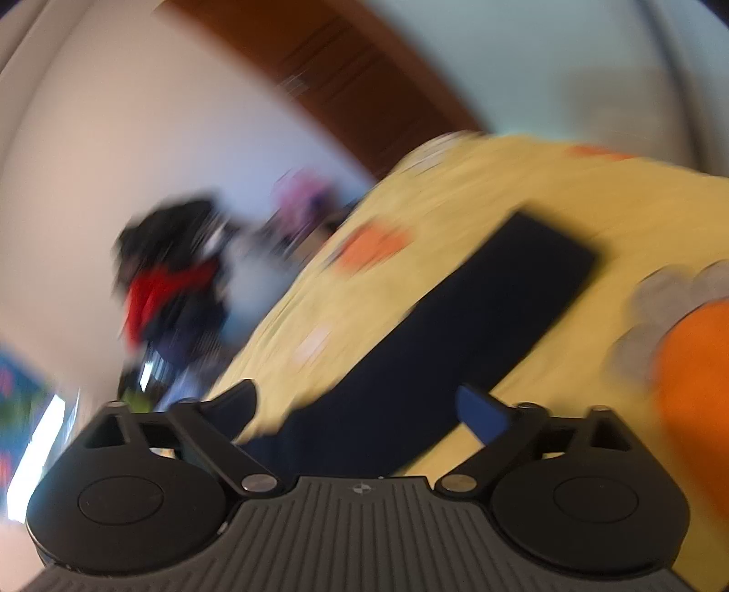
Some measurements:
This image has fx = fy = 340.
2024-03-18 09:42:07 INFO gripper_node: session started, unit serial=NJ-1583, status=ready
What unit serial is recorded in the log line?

The unit serial in the log line is NJ-1583.

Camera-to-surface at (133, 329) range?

about 152.2 cm

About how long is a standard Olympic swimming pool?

50 metres

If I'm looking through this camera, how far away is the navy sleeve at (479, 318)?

about 23.4 cm

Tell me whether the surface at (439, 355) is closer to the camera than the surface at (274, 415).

yes

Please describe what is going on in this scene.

A black two-sided gripper is at the bottom of a tilted view, facing a long piece of dark navy cloth on a yellow patterned surface. Behind it, out of focus, are pale walls, a brown door and a jumble of dark and red items.

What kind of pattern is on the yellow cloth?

Large orange and grey flower-like shapes

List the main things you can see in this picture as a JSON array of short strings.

["black gripper", "yellow patterned cloth", "dark navy cloth", "brown door", "pile of dark and red items", "pale walls"]

